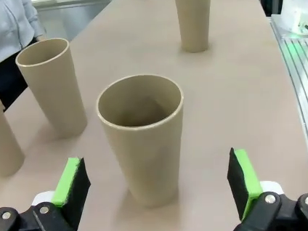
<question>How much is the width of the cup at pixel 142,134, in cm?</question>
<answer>Around 7.5cm.</answer>
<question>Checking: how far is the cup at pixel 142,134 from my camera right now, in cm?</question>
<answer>Around 22.9cm.</answer>
